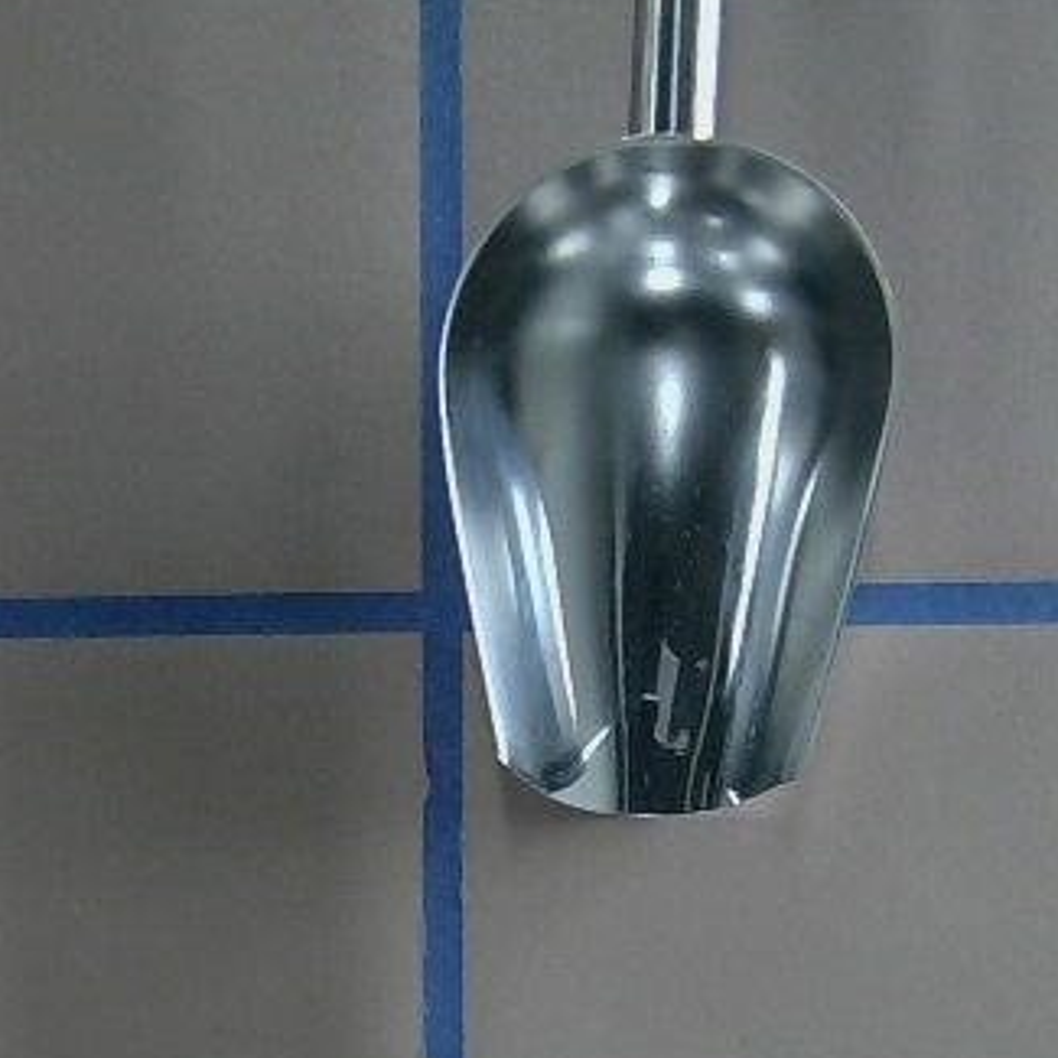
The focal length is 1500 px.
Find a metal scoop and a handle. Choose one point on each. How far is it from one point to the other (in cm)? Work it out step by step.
Metal scoop: pixel (668, 359), depth ≈ 32.7 cm
Handle: pixel (698, 24), depth ≈ 31.1 cm
Offset across the image ≈ 6.5 cm
Depth offset = 32.7 - 31.1 = 1.6 cm
Total distance = √(offset across the image² + depth offset²) = √(6.5² + 1.6²) = 6.7 cm
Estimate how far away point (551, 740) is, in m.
0.34
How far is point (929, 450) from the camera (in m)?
0.36
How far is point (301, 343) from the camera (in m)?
0.36
